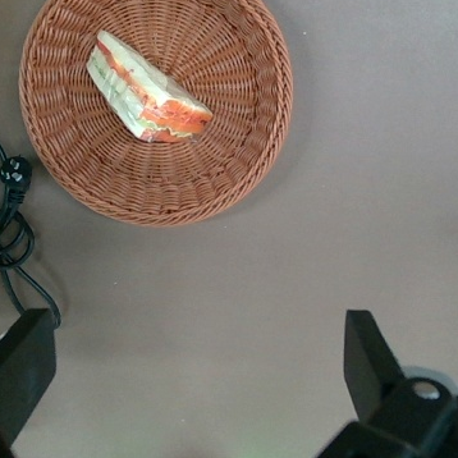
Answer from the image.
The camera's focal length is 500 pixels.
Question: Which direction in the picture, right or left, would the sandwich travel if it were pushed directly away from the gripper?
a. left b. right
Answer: a.

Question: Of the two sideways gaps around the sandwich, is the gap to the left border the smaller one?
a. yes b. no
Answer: a.

